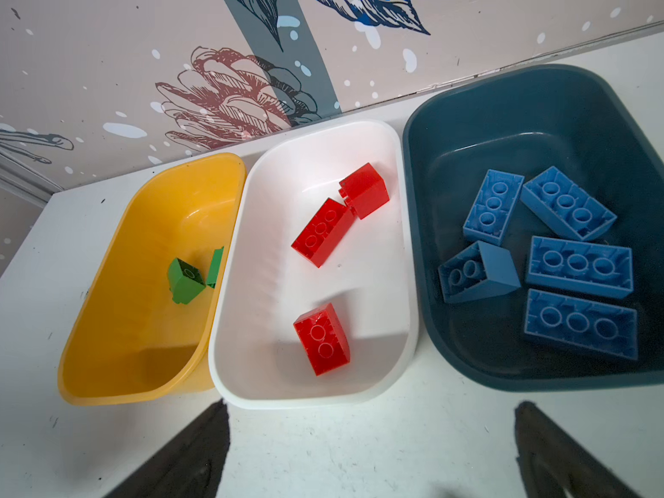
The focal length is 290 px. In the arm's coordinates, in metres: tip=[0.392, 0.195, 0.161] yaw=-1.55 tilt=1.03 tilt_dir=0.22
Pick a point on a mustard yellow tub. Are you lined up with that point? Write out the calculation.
Mustard yellow tub: pixel (135, 353)
Where the gripper would land if lowered vertically: (430, 424)
Error right in the image ≈ -0.310 m
Error up in the image ≈ 0.066 m
Image right, in the arm's axes = (cos(yaw), sin(yaw)) = (cos(-1.55), sin(-1.55)) = (0.021, -1.000)
Image up, in the arm's axes = (-sin(yaw), cos(yaw)) = (1.000, 0.021)
Move = error right × image right + error up × image up = -0.310 × (0.021, -1.000) + 0.066 × (1.000, 0.021) = (0.059, 0.311) m
Target = tip + move = (0.392, 0.195) + (0.059, 0.311) = (0.451, 0.506) m
Distance to move = √(0.059² + 0.311²) = 0.317 m
Lined up (within 0.02 m)? 0.317 ≥ 0.02, so no
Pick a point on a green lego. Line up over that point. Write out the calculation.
Green lego: pixel (187, 285)
Where the gripper would land if lowered vertically: (430, 424)
Error right in the image ≈ -0.247 m
Error up in the image ≈ 0.127 m
Image right, in the arm's axes = (cos(yaw), sin(yaw)) = (cos(-1.55), sin(-1.55)) = (0.021, -1.000)
Image up, in the arm's axes = (-sin(yaw), cos(yaw)) = (1.000, 0.021)
Move = error right × image right + error up × image up = -0.247 × (0.021, -1.000) + 0.127 × (1.000, 0.021) = (0.122, 0.250) m
Target = tip + move = (0.392, 0.195) + (0.122, 0.250) = (0.514, 0.445) m
Distance to move = √(0.122² + 0.250²) = 0.278 m
Lined up before the move (within 0.02 m)? 0.278 ≥ 0.02, so no
